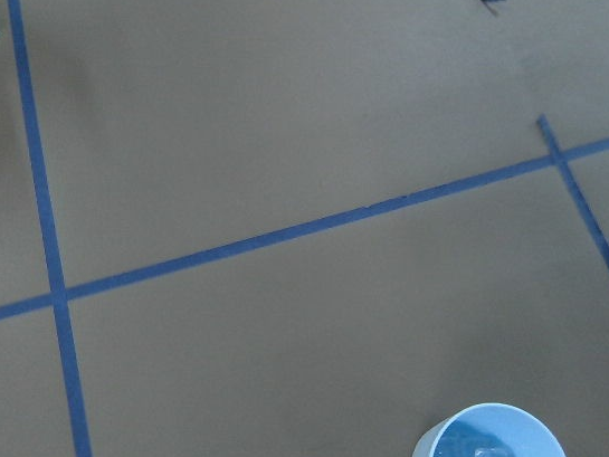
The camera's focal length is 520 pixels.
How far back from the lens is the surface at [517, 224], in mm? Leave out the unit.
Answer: 405
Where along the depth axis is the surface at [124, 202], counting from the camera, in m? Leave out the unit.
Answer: 0.400
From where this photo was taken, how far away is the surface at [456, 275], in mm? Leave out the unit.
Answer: 389
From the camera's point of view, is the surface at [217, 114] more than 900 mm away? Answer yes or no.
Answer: no
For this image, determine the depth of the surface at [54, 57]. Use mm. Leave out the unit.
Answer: 440
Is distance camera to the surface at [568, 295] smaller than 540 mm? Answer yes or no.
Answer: yes
